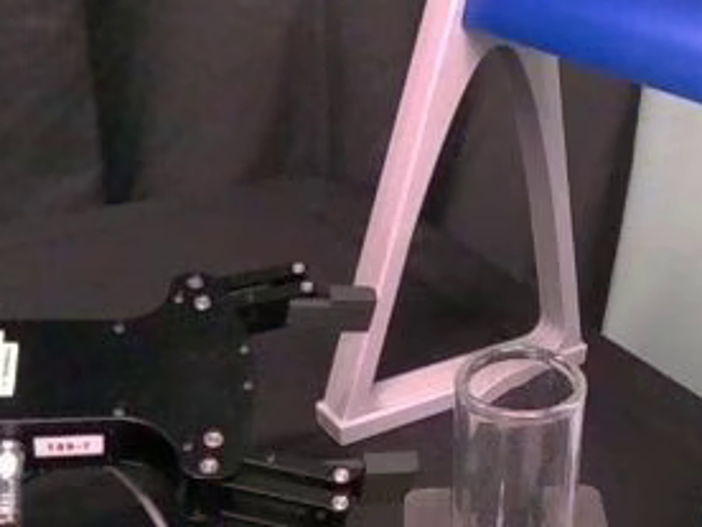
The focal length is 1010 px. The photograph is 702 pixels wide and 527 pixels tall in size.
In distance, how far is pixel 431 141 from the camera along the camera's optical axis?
1.546 feet

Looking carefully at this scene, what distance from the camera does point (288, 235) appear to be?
0.761 metres

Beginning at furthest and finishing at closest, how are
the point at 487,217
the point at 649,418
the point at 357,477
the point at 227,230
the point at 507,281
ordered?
the point at 487,217 > the point at 227,230 > the point at 507,281 > the point at 649,418 > the point at 357,477

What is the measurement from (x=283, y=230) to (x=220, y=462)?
44.8 centimetres

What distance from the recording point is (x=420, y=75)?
46.6 cm

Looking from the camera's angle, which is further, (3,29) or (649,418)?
(3,29)

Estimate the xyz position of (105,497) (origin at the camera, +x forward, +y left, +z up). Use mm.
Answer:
(474, 111, -106)

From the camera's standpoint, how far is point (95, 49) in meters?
0.752

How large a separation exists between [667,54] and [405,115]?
14.9 cm

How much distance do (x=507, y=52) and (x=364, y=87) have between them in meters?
0.381

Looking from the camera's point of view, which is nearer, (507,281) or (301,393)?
(301,393)

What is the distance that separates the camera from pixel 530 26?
1.363 feet

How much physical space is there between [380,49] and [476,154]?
165mm

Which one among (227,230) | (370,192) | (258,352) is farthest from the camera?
(370,192)

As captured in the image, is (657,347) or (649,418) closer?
(649,418)

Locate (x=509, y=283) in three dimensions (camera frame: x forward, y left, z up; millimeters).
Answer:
(683, -110, -13)

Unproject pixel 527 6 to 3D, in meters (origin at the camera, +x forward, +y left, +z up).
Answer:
(0.417, -0.075, 0.110)

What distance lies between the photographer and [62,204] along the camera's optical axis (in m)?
0.785

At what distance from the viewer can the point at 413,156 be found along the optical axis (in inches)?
18.57

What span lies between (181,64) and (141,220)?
12.5 centimetres

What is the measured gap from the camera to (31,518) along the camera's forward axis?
46.1 cm

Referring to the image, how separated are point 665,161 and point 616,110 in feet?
0.225

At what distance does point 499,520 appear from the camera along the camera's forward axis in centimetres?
13.8
